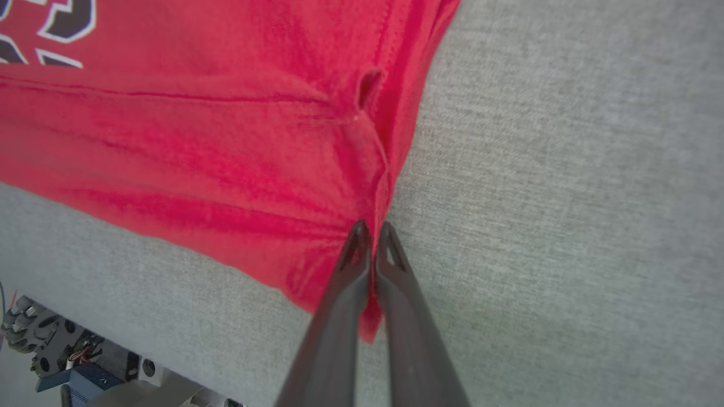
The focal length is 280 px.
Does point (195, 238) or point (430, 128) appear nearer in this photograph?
point (430, 128)

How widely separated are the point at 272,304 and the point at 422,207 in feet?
0.244

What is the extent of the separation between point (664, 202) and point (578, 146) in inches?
1.25

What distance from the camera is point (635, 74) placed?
8.1 cm

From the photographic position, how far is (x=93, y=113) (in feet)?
0.385

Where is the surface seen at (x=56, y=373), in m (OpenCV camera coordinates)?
(-0.490, 0.278, 0.416)

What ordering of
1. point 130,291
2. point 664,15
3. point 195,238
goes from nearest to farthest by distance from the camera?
point 664,15
point 195,238
point 130,291

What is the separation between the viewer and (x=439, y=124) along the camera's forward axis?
9.4 centimetres

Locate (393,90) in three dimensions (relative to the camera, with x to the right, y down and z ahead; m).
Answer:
(0.011, -0.037, 0.092)

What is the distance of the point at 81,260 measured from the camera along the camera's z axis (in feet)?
0.465

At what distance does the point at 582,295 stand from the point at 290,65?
127 mm

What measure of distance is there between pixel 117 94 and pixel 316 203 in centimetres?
9.7

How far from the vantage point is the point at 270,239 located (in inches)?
4.25

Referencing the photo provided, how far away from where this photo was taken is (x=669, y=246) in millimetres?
84

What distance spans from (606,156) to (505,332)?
0.219ft

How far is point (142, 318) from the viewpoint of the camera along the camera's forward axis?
5.51 inches

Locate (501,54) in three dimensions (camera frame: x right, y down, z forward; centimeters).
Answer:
(4.5, -4.7, 8.7)

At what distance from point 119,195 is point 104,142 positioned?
2.4cm

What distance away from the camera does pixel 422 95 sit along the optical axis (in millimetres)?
93

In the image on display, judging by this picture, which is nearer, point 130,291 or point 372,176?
point 372,176

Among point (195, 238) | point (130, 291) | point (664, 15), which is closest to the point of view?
point (664, 15)

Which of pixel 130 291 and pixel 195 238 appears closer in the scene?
pixel 195 238

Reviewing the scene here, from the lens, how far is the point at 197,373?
140mm
